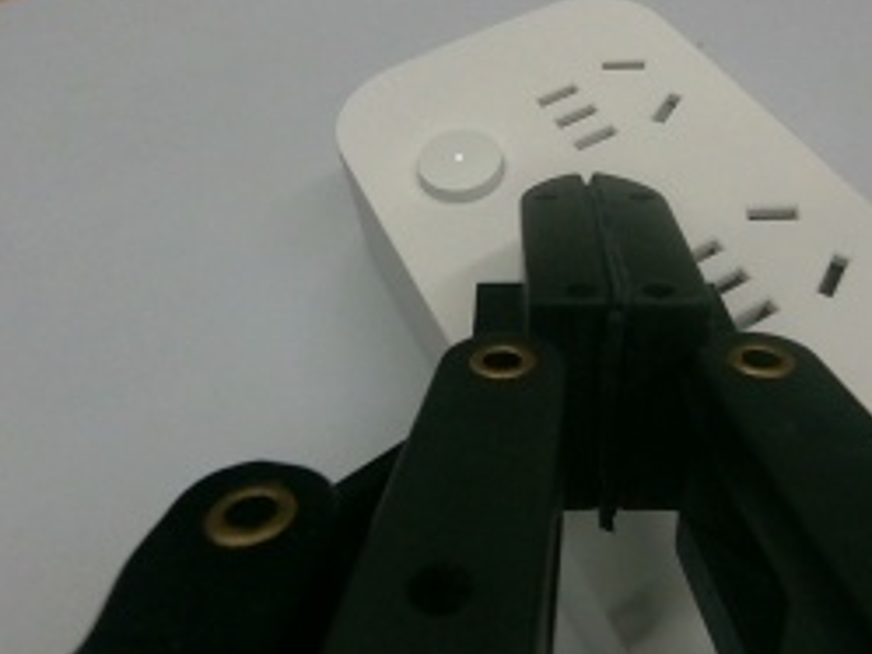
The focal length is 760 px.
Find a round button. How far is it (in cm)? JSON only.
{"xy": [460, 162], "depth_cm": 12.7}
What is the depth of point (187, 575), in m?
0.055
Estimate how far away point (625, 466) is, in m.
0.084
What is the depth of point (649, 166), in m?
0.128
